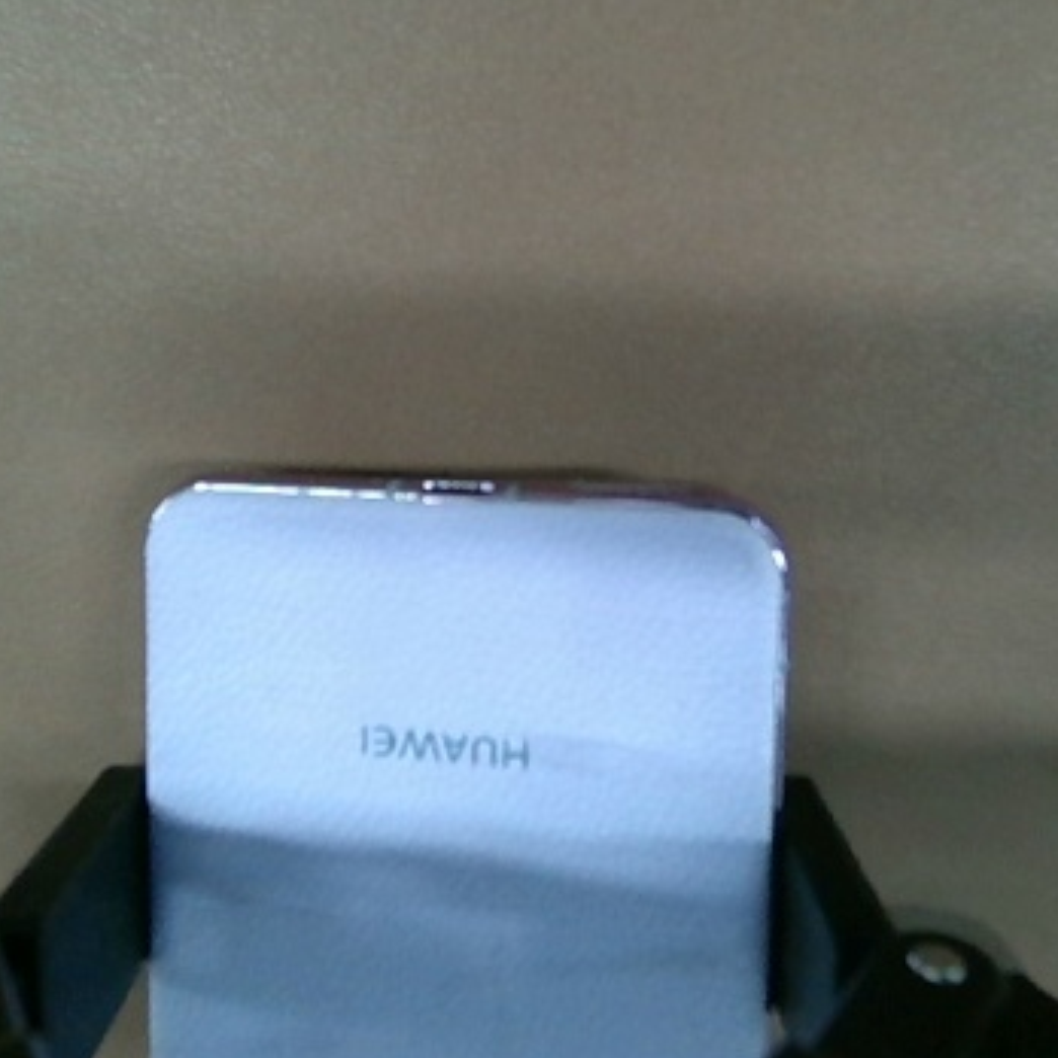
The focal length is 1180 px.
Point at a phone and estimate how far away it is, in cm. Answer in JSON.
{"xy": [469, 715], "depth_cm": 13.4}
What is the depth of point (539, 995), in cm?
13.4
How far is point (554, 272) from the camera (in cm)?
15.3
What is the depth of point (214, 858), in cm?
13.8
